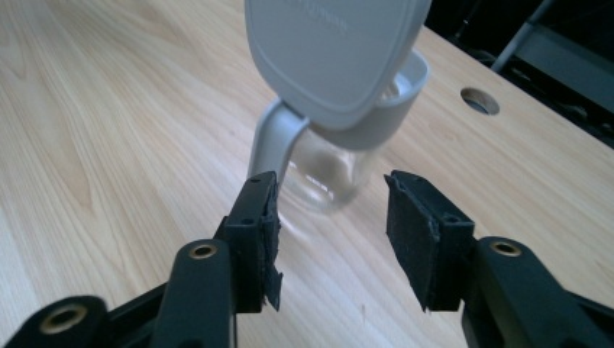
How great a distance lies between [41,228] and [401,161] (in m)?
0.266

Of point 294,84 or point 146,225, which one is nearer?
point 294,84

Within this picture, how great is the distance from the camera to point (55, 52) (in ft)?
0.916

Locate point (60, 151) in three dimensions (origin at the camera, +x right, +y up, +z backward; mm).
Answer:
(-174, 16, -221)

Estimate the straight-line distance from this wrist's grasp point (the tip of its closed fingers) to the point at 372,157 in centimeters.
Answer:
17.4

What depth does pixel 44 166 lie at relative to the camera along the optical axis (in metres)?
0.212

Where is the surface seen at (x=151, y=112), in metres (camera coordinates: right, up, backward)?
(-0.128, 0.051, -0.259)

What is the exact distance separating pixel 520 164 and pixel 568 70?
4.580 feet

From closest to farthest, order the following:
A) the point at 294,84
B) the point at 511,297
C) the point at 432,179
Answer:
1. the point at 511,297
2. the point at 294,84
3. the point at 432,179

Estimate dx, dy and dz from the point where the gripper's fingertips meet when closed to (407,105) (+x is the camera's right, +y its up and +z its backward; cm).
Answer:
(4.5, 4.3, -5.4)

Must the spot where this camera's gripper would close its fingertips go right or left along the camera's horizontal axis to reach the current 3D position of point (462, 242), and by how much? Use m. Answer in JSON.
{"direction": "right", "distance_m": 0.026}

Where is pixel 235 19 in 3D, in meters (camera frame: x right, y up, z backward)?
(-0.085, 0.183, -0.373)

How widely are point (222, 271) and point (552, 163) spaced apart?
0.381 m

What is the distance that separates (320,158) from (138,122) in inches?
5.88

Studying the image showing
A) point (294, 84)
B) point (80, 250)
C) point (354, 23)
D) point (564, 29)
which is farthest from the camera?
point (564, 29)

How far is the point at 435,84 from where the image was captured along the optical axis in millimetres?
372

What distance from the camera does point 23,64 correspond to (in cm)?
26.3

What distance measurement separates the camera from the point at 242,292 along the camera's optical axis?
0.244ft

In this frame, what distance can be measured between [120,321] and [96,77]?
0.279 metres

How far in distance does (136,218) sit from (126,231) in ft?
0.033

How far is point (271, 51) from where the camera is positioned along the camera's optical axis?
0.484ft

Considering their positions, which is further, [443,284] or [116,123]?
[116,123]

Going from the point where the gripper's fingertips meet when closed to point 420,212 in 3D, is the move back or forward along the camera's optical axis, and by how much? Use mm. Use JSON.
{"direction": "back", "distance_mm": 34}

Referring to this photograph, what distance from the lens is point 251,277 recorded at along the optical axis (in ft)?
0.241

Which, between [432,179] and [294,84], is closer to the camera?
[294,84]

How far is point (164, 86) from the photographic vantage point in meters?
0.281

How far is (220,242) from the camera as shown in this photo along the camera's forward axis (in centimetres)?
7.1
